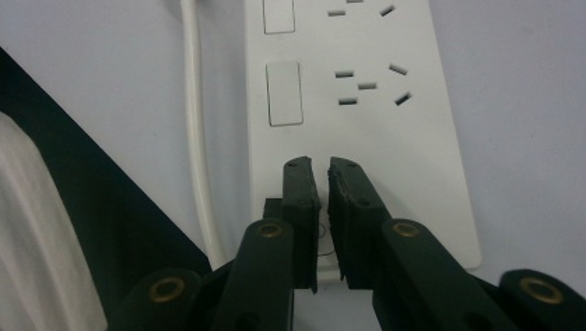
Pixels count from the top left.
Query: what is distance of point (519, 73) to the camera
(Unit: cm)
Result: Roughly 15.7 centimetres from the viewpoint.
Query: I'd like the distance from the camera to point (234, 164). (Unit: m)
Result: About 0.149 metres from the camera.
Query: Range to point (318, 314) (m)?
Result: Looks like 0.131 metres.
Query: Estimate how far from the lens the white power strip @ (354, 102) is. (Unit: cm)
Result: It's roughly 12.8 centimetres from the lens.
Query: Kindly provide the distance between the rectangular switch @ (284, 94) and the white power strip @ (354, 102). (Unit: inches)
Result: roughly 1.2 inches
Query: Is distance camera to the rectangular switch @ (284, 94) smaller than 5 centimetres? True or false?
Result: False
